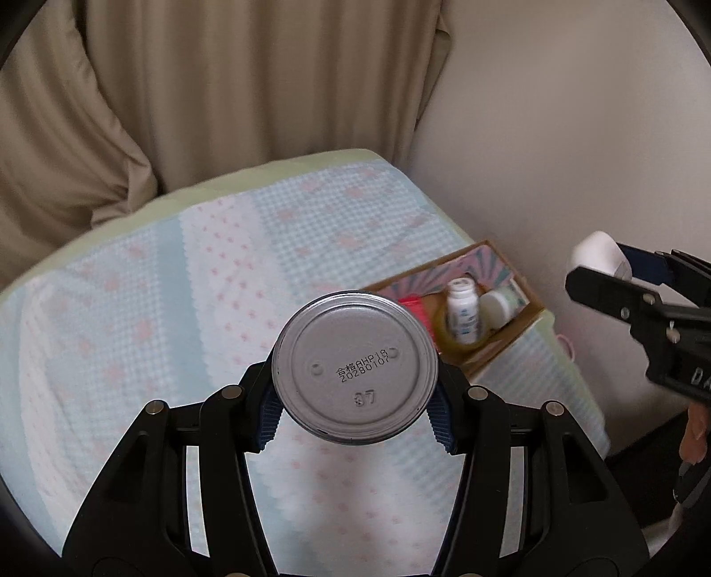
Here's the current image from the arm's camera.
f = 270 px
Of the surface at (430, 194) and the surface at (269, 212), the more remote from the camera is the surface at (430, 194).
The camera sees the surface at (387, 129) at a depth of eight hundred twenty-seven millimetres.
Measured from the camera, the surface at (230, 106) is five hundred fifty-three millimetres away.
